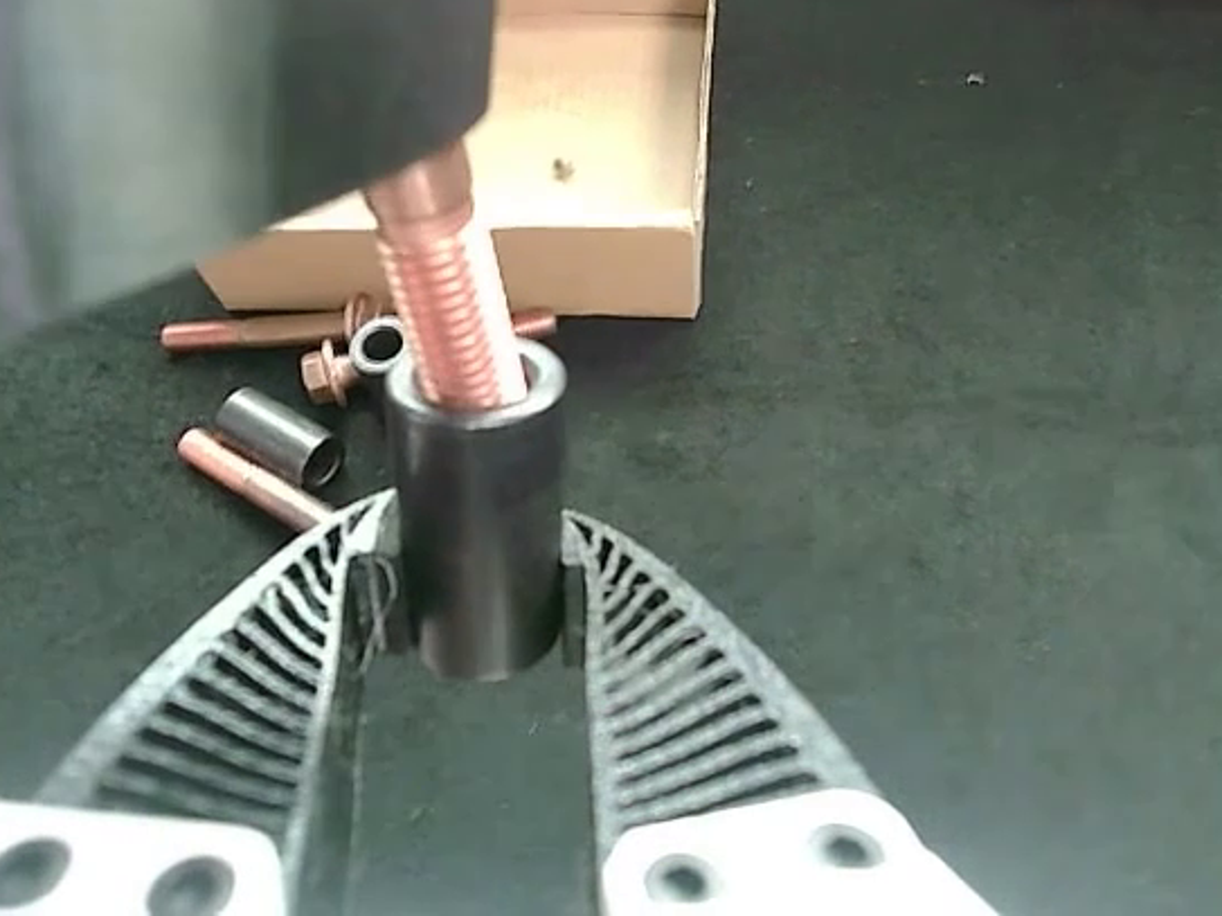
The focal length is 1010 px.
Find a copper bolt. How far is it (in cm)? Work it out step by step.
Position in the image: (298, 329)
Endpoints: (163, 346), (379, 312)
Span in the image = sqrt((379 - 163)**2 + (346 - 312)**2) = 219 px
Real span ~ 7.0 cm
Distance = focal length * real span / span in the image = 1010 * 7.0 / 219 = 32.3 cm
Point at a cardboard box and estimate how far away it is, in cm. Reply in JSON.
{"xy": [588, 149], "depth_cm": 35.0}
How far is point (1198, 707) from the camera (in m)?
0.224
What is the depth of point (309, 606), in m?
0.109
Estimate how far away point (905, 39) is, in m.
0.361
